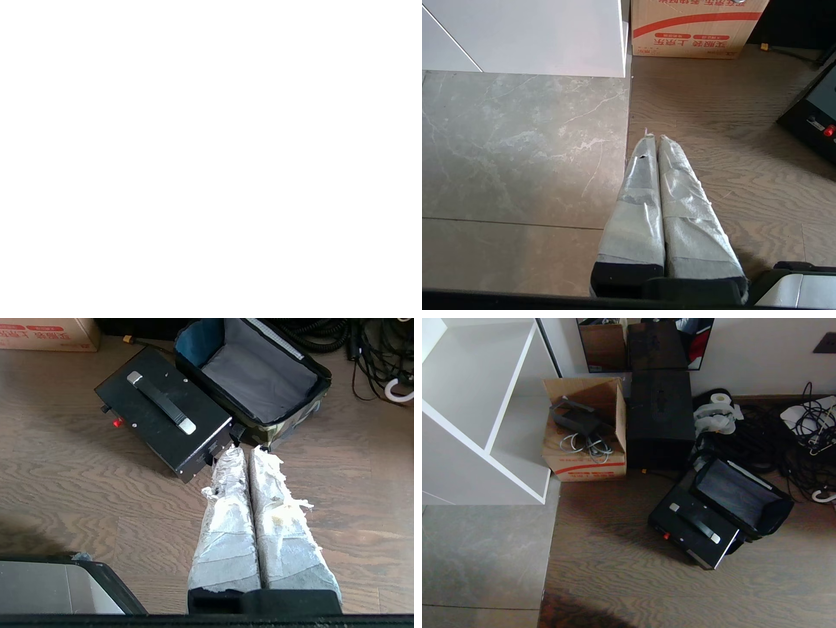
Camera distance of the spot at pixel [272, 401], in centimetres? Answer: Estimated at 74.5 centimeters.
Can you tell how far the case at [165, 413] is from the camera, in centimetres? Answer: Maybe 60.2 centimeters.
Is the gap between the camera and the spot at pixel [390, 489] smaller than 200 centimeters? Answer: yes
